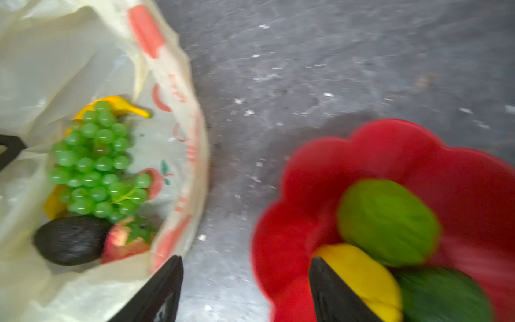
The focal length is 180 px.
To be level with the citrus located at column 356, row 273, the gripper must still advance 0.027 metres.
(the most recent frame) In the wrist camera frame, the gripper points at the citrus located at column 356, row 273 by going down.
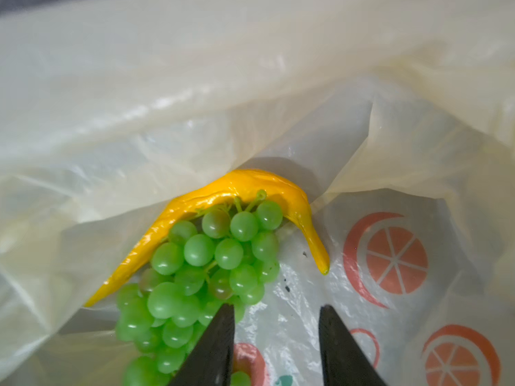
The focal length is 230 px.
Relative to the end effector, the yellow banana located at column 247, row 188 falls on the left.
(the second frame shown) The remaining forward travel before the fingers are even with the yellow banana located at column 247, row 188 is 0.076 metres.
